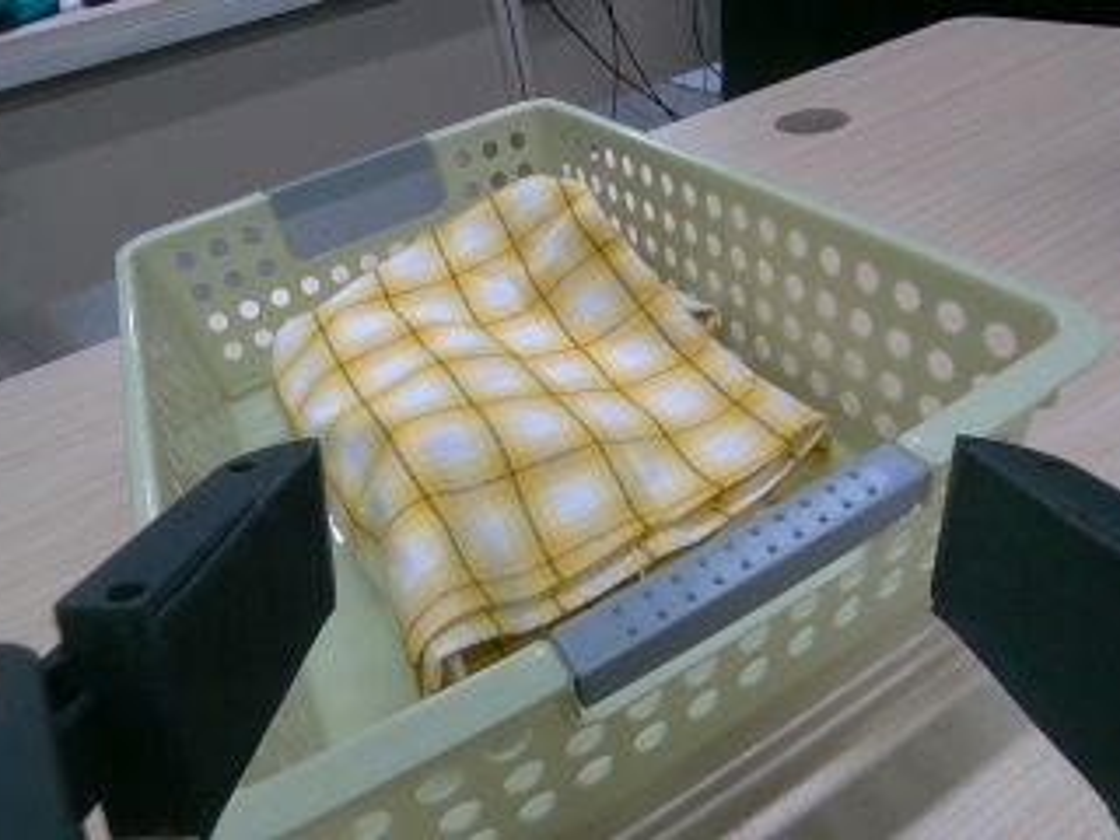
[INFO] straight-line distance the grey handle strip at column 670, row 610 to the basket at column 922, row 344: 13 cm
